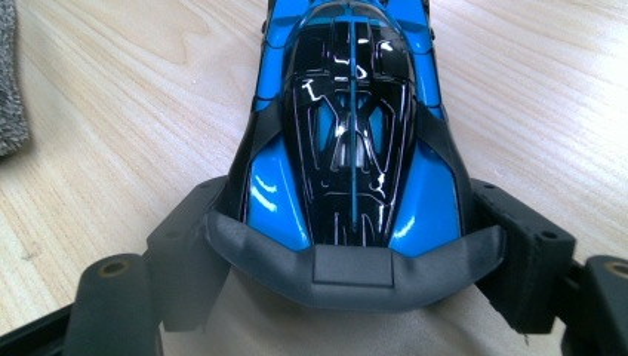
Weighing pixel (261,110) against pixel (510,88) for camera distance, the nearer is pixel (261,110).
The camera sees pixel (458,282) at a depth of 61 mm.
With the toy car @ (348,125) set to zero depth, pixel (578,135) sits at 49 mm.
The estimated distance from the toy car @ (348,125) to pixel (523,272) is 48 mm.
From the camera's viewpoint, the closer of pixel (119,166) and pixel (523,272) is pixel (523,272).
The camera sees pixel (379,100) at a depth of 80 mm.
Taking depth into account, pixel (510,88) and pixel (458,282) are 114 mm apart.
